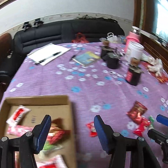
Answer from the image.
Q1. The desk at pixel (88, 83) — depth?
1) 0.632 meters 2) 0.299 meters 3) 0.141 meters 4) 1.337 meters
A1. 2)

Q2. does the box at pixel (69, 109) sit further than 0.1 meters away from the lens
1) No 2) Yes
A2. 2)

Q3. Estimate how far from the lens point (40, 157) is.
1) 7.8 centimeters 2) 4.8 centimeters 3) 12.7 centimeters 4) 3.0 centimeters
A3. 3)

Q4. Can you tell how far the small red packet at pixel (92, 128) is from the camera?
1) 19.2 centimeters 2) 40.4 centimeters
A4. 1)

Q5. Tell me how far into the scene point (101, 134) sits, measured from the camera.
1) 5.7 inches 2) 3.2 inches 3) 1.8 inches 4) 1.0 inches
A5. 2)

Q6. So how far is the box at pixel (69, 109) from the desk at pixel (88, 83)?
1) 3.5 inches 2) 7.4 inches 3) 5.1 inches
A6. 3)

